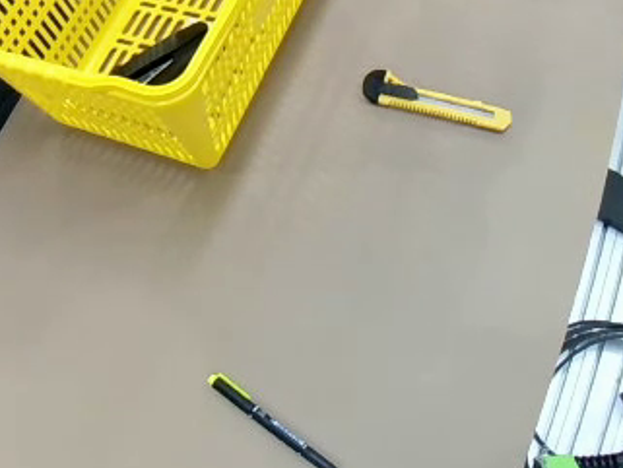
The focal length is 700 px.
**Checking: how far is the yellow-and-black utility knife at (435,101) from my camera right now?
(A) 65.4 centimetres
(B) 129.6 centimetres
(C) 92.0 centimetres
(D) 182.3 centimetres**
(A) 65.4 centimetres

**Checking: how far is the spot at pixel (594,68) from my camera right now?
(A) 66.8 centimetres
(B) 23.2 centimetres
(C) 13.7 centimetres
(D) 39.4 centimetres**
(A) 66.8 centimetres

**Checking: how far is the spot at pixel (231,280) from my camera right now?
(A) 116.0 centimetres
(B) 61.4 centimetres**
(B) 61.4 centimetres

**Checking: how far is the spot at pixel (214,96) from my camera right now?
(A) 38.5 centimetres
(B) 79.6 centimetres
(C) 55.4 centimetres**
(C) 55.4 centimetres

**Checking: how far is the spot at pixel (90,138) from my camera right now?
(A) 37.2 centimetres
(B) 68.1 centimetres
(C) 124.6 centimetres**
(B) 68.1 centimetres

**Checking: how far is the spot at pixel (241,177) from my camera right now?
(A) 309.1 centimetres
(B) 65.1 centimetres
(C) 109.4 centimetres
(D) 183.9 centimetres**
(B) 65.1 centimetres

